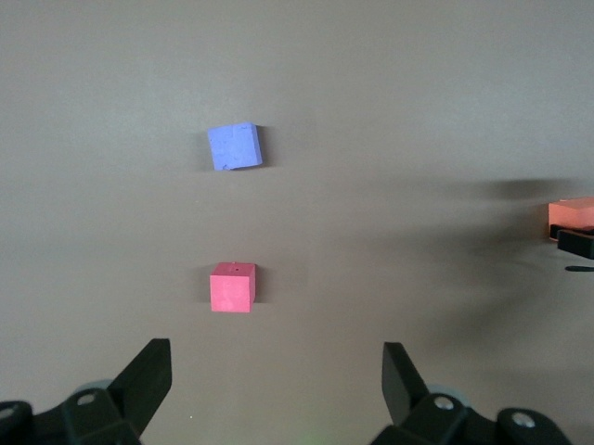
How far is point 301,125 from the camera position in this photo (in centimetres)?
54.5

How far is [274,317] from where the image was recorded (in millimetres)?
615

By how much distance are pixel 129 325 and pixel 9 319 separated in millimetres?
210

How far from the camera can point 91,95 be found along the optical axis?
0.540 metres

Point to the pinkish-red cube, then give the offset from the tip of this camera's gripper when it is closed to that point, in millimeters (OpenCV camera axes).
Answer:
(233, 288), offset (-90, 32, 379)

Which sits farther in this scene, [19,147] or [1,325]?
[1,325]

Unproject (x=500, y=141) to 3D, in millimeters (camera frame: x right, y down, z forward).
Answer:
(306, -130, 545)

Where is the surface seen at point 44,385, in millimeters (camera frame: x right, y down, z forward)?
(-467, 290, 651)

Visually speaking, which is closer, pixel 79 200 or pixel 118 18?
pixel 118 18

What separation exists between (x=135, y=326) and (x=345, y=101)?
0.514 m

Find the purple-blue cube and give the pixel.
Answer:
(236,146)

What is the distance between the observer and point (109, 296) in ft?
2.008

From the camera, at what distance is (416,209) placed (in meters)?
0.570

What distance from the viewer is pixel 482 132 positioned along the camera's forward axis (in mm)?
542

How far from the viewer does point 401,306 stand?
23.84 inches

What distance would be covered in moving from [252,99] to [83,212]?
330 millimetres

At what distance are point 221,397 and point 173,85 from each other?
53.7cm

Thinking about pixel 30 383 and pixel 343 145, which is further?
pixel 30 383

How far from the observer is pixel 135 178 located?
0.567 meters

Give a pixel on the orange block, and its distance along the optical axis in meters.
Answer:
(571, 213), 0.520 meters
